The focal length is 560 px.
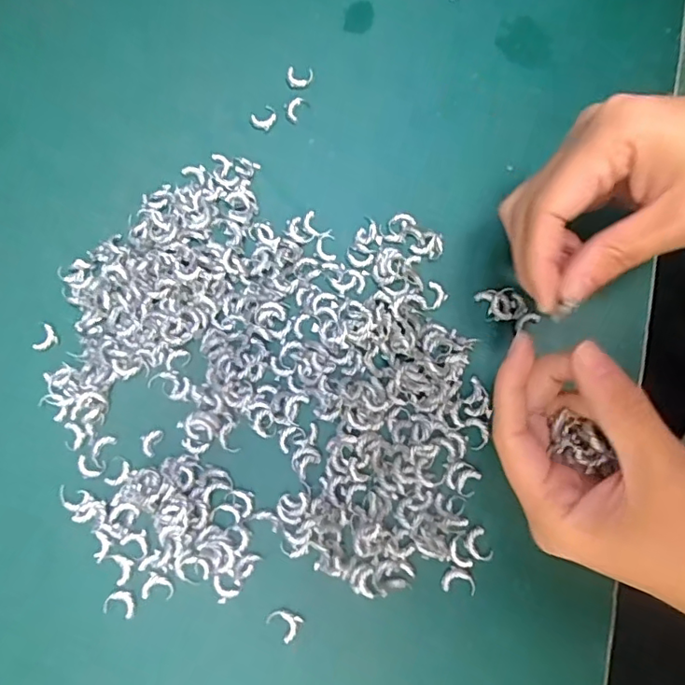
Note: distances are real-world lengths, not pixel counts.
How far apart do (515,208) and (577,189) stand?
0.110 feet

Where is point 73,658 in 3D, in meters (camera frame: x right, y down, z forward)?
(-0.128, 0.150, 0.264)

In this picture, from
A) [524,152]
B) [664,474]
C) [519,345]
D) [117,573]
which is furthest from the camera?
[524,152]

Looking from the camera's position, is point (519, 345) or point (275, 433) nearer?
point (519, 345)

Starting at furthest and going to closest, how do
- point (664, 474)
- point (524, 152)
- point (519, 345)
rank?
point (524, 152) > point (519, 345) > point (664, 474)

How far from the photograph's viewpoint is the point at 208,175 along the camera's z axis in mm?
298

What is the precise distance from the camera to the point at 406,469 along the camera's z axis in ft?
0.88

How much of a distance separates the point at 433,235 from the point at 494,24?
0.13 meters

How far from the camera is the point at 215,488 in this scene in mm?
269

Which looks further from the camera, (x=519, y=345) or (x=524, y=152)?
(x=524, y=152)

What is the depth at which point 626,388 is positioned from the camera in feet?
0.65

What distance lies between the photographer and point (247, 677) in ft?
0.85

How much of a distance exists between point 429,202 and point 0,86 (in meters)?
0.25

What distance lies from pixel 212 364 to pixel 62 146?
0.492 feet

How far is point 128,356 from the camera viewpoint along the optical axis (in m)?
0.28

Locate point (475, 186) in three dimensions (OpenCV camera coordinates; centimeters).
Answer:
(7.0, -8.3, 29.4)

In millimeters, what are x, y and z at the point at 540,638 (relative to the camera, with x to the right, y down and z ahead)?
(92, 138, 258)

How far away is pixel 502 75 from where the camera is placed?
308mm

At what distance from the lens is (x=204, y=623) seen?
0.857 ft

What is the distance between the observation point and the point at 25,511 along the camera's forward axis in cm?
27.4

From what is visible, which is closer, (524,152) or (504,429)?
(504,429)

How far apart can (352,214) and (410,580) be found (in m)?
0.18

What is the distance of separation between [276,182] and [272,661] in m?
0.24
